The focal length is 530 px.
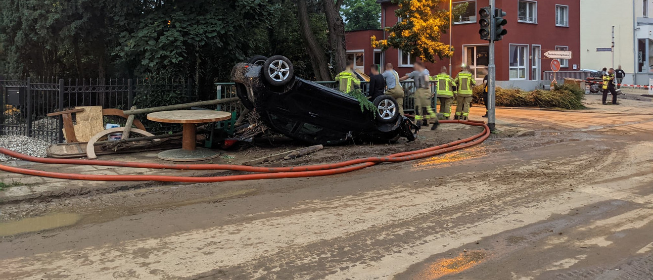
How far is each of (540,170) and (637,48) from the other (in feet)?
114

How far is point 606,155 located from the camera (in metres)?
10.7

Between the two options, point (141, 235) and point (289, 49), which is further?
point (289, 49)

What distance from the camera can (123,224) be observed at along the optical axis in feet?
19.6

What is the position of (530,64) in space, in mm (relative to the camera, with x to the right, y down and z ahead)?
(11986, -4431, 30906)

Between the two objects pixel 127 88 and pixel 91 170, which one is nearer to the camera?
pixel 91 170

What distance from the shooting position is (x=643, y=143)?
12508 mm

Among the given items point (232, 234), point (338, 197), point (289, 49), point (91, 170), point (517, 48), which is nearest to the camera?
point (232, 234)

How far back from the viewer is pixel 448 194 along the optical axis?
730cm

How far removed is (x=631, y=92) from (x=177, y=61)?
30317 mm

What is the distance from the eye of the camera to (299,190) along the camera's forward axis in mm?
7707

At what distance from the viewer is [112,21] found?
14.7 metres

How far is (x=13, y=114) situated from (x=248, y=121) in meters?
5.98

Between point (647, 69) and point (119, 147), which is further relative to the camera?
point (647, 69)

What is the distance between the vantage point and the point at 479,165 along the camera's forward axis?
9602 millimetres

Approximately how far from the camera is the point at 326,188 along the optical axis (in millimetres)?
7840

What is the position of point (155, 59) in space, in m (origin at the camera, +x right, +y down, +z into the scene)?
(-3.99, -1.88, 12.26)

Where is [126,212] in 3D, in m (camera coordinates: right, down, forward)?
(-2.48, 0.91, 6.53)

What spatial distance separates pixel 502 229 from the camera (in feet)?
18.5

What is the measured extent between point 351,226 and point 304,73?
1542cm

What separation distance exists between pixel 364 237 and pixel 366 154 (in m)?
5.40

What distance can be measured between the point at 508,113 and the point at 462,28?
37.7 feet

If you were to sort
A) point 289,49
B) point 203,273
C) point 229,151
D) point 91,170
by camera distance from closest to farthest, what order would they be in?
1. point 203,273
2. point 91,170
3. point 229,151
4. point 289,49
